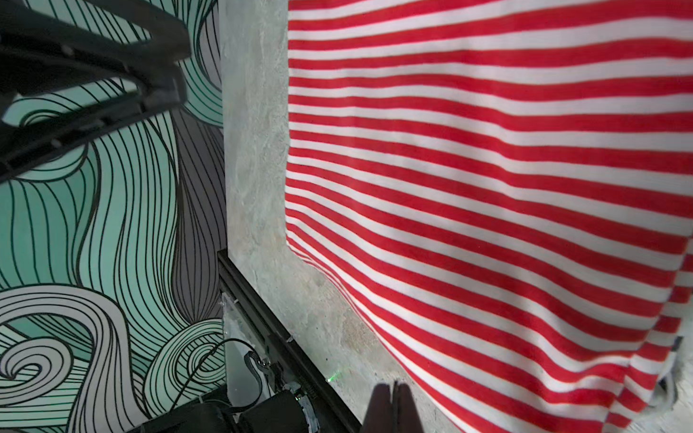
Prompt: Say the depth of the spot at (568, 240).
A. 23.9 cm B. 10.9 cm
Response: B.

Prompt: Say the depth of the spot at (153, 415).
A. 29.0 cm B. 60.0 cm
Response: B.

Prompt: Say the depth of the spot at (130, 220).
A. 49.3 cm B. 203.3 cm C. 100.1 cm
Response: A.

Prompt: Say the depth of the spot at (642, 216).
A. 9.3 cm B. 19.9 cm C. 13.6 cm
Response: A.

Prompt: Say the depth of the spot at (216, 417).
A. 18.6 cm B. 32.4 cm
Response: B.

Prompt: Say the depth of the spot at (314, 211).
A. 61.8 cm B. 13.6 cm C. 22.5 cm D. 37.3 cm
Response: C.

